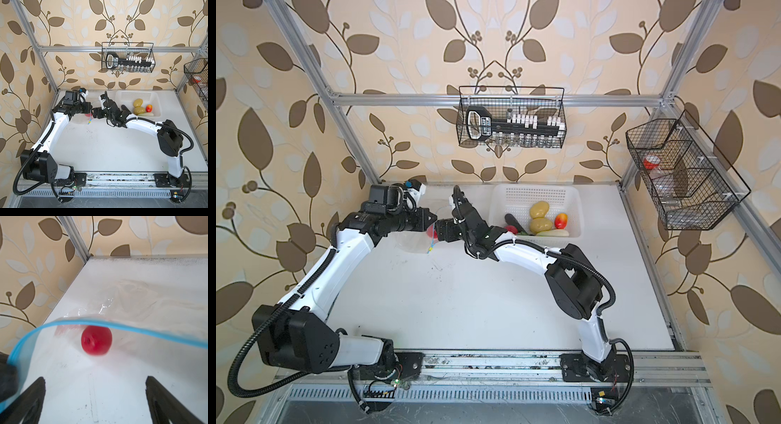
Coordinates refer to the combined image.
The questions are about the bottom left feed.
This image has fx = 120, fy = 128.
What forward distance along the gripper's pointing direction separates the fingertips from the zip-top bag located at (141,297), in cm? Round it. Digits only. 26
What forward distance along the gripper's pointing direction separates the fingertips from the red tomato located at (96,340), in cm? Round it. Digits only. 11
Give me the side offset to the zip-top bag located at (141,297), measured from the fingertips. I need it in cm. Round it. right 13
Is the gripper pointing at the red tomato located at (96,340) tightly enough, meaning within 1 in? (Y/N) N
